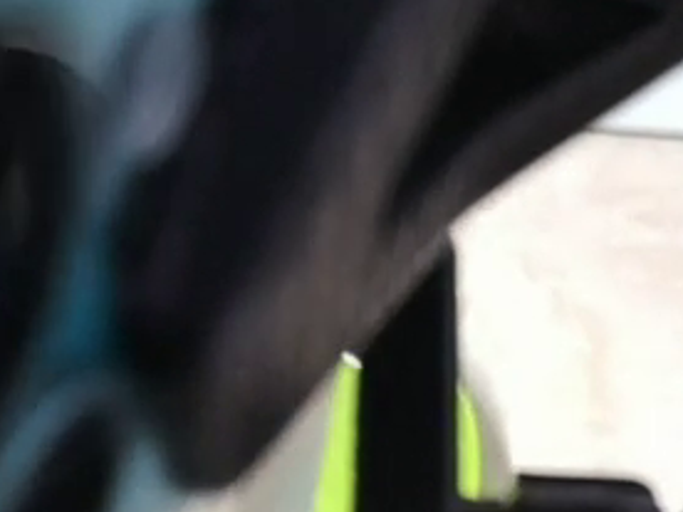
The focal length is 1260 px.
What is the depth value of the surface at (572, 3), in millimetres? About 96 mm
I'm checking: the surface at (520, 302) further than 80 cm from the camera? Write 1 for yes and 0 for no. 0
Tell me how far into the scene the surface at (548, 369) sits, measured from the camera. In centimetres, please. About 41 cm
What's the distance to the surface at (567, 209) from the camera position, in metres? About 0.44 m
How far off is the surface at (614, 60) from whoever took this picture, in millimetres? About 93 mm
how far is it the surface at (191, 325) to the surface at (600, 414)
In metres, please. About 0.37 m
